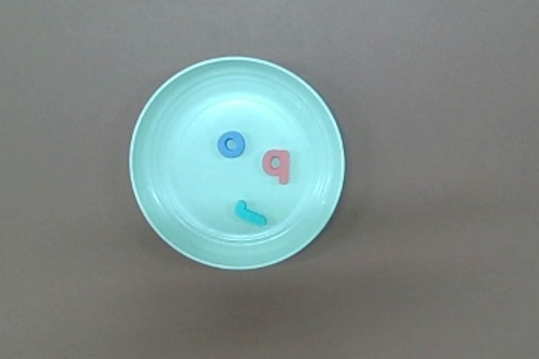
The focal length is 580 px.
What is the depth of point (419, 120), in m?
0.554
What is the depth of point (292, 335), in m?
0.587
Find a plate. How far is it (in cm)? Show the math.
Position in the image: (236, 155)
Edges: (129, 162), (344, 162)
Size in the image = 344 − 129 = 215 px
Actual size ≈ 19.7 cm
Depth = focal length × actual size ÷ size in the image = 580 × 19.7 ÷ 215 = 53.1 cm
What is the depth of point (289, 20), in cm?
53.7
